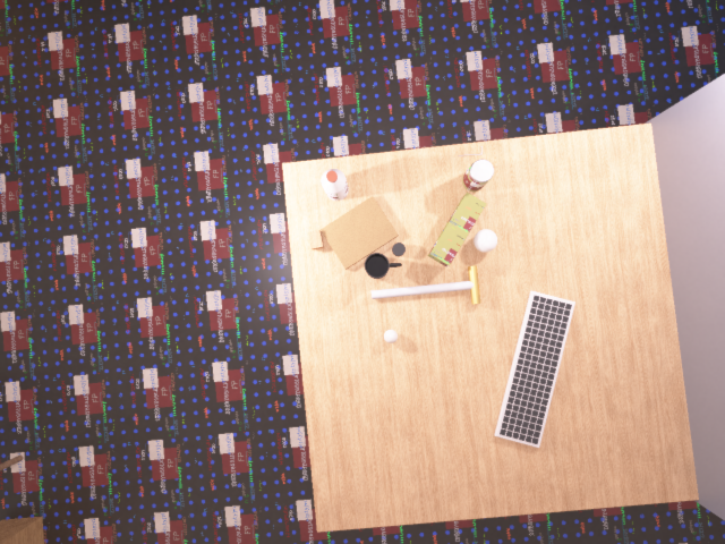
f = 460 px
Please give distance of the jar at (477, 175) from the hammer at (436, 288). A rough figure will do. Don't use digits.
thirty-four centimetres
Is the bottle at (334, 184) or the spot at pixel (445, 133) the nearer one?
the bottle at (334, 184)
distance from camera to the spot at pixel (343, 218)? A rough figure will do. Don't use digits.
one hundred thirty-seven centimetres
